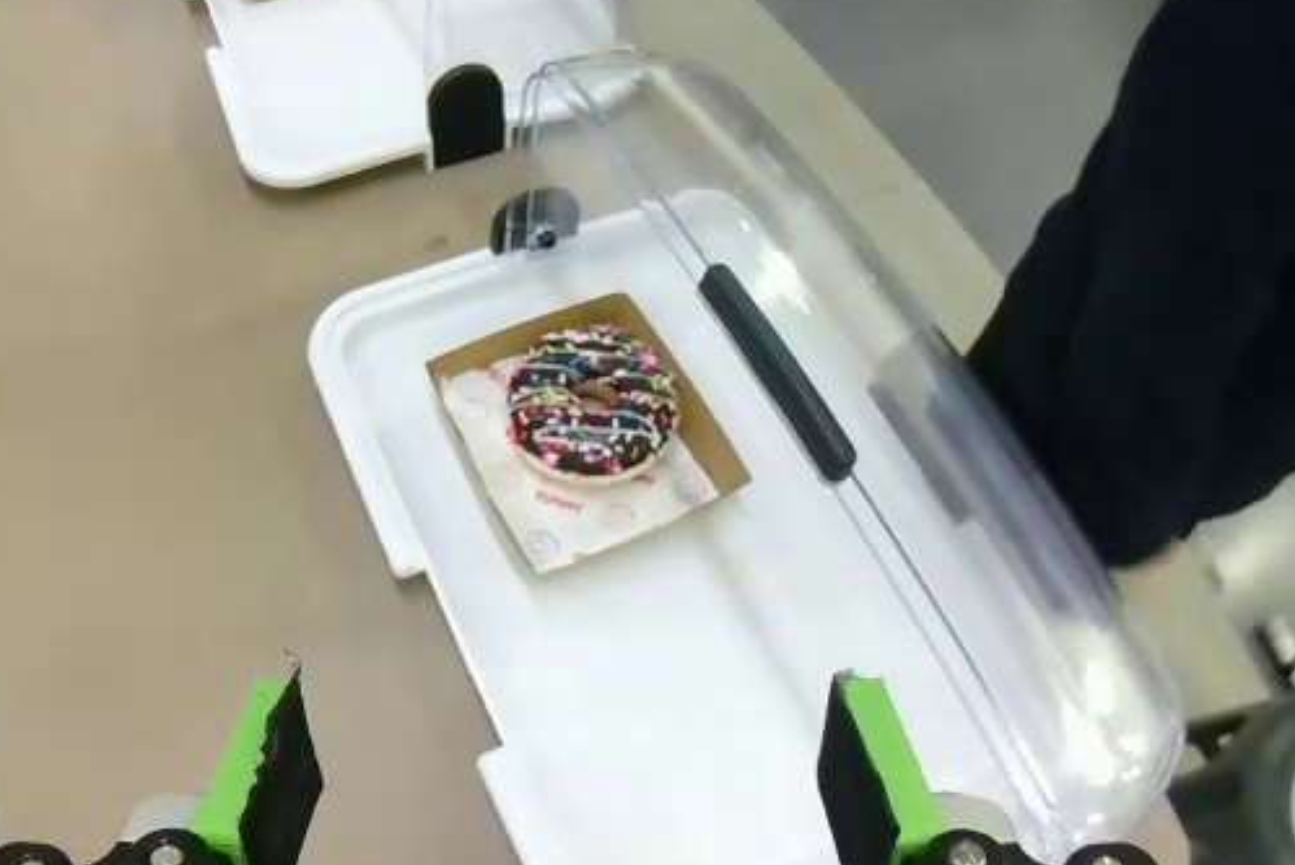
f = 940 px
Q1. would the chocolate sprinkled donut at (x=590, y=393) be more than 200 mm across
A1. no

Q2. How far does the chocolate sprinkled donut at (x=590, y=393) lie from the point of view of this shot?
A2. Roughly 0.504 m.

